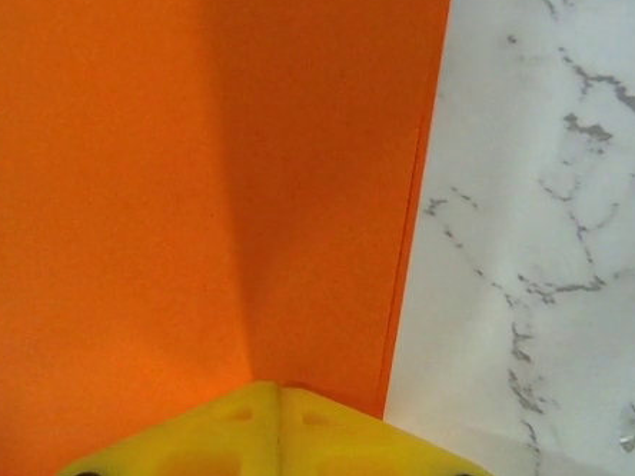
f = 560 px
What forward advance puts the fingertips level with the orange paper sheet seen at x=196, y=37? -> 3.4 centimeters
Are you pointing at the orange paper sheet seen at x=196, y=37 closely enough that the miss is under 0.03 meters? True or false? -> false
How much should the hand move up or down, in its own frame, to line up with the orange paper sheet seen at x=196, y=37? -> 5.6 centimeters up
